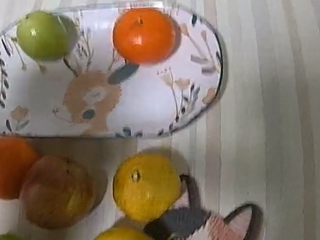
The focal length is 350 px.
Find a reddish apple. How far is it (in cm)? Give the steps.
Position in the image: (58, 192)
Edge pixels: (21, 187), (96, 200)
Size in the image = √((96 − 21)² + (200 − 187)²) = 76 px
True size ≈ 6.6 cm
Distance from the camera = focal length × true size / size in the image = 350 × 6.6 / 76 = 30.4 cm
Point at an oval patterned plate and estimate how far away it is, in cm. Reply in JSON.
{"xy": [182, 100], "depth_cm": 33.6}
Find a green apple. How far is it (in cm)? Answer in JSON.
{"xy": [47, 35], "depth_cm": 34.0}
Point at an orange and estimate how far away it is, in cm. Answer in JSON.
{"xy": [144, 35], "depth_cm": 31.7}
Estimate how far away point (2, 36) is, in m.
0.392
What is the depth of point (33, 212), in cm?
28.9
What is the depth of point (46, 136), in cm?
33.6
